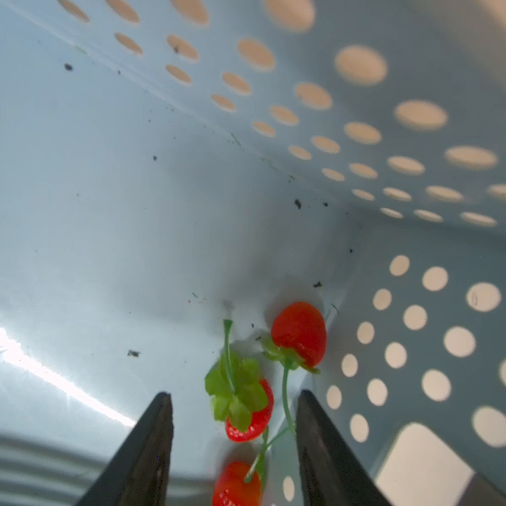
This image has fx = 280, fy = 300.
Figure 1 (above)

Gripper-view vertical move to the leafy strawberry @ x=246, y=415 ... down
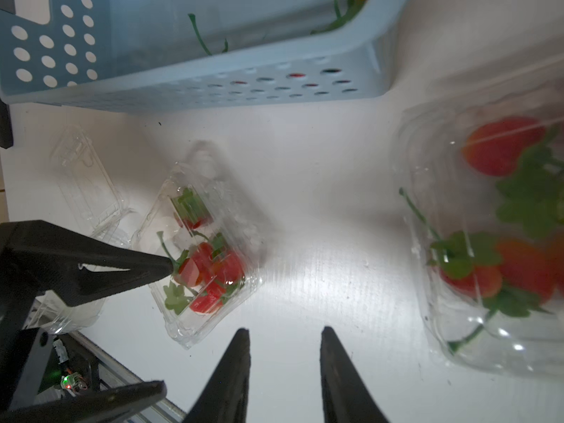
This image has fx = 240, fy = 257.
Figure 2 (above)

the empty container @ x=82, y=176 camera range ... 0.289 metres
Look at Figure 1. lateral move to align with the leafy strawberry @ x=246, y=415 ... 0.008 metres to the right
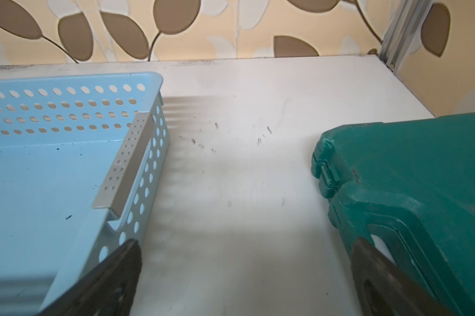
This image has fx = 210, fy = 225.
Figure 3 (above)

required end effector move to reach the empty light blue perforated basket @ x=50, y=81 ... 0.195 metres to the left, 0.036 metres up, 0.151 metres forward
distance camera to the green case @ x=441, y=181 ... 0.154 metres
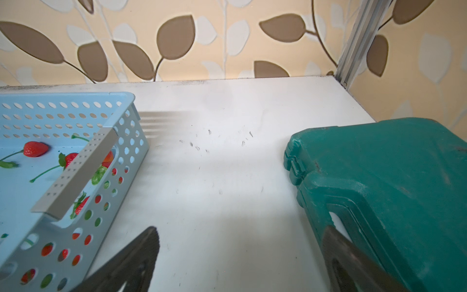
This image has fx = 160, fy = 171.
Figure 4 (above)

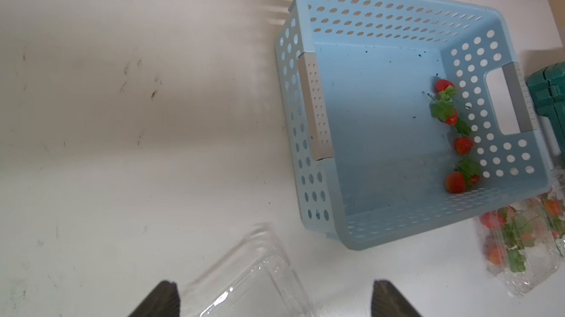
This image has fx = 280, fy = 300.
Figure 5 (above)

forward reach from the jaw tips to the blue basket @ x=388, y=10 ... 0.265 metres
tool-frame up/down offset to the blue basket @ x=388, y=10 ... 0.063 metres up
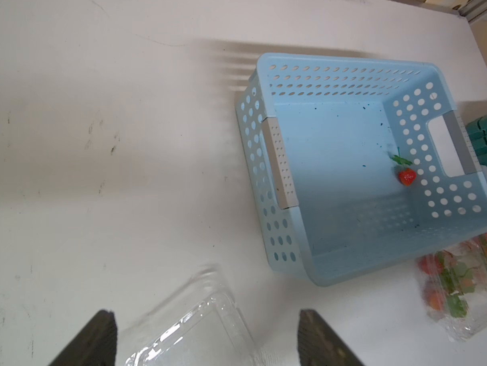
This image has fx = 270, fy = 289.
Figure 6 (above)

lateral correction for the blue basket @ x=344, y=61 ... right
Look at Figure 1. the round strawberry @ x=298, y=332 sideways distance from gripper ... 0.033 metres to the right
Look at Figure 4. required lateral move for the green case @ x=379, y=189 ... right
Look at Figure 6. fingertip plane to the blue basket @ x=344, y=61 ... 0.270 metres
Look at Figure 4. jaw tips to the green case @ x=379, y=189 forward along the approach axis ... 0.050 metres
